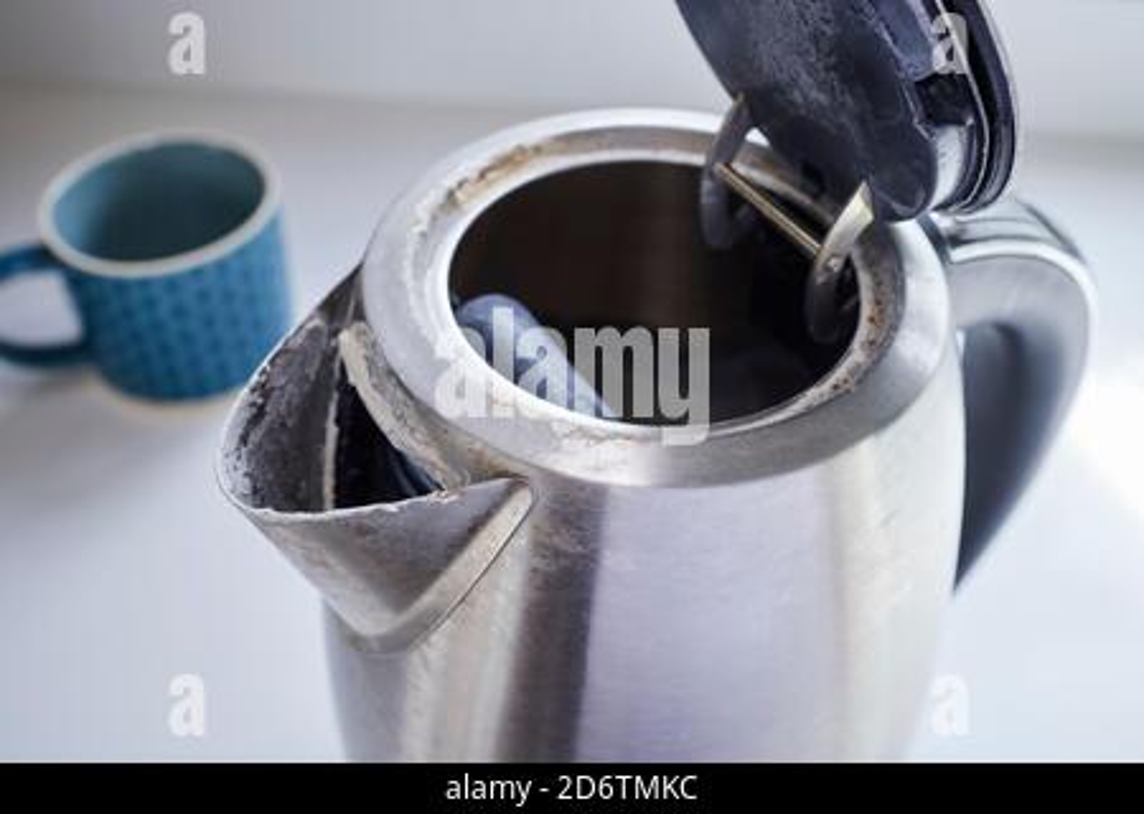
Along the camera's optical axis, how much farther is the kettle opening at (654, 288) than the stainless steel kettle body at (649, 515) (cm)? Reply in plain English.
=> Estimated 10.9 centimeters.
Along the camera's optical axis, how much farther is the surface at (87, 476) than the kettle spout at (357, 494) (cm)? Reply in plain English.
=> Estimated 18.4 centimeters.
How far off is the surface at (715, 492) from whoever took this picture (cm)? Reply in plain English.
=> About 41.6 centimeters.
depth from camera for the surface at (852, 565)
Report lengths in cm. Reply in plain English.
=> 44.6 centimeters.
Report the depth value at the surface at (819, 558). Report lengths in cm. Reply in plain English.
=> Its depth is about 43.8 centimeters.
